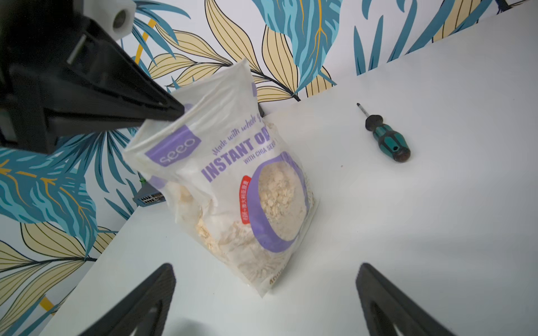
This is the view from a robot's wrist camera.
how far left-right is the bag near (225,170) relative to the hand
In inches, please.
1.4 in left
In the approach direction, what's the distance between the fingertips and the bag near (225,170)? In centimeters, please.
7.9 cm
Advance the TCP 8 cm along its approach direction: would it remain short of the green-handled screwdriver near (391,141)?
Yes
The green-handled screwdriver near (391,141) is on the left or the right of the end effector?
Right
